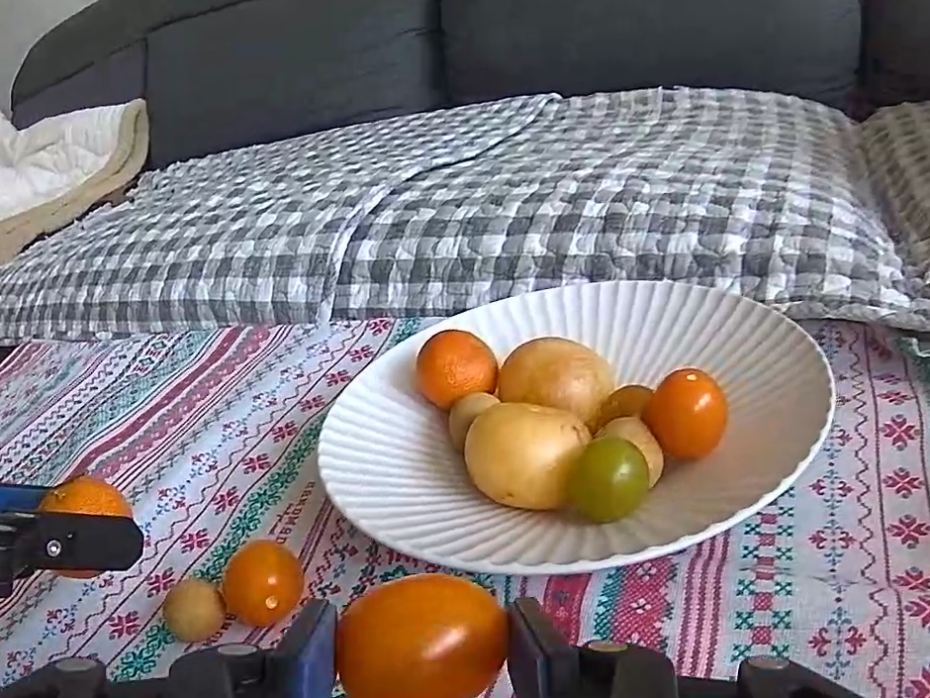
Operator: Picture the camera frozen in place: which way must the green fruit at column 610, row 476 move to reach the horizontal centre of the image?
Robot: Left.
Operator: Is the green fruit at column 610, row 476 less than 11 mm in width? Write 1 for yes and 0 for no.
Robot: 0
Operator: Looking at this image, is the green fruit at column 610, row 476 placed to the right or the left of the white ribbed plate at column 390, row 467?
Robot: Right.
